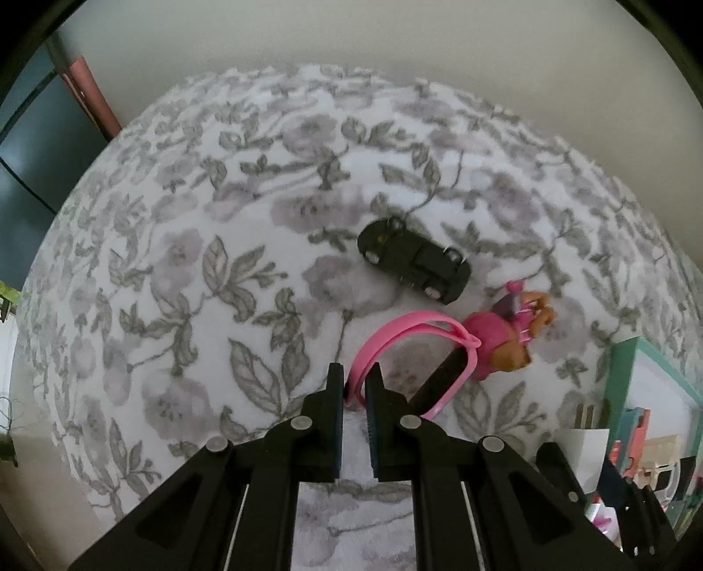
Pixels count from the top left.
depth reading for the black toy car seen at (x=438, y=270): 15.7 cm.
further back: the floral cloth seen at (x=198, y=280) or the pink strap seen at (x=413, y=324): The floral cloth.
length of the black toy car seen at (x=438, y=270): 7.5 cm.
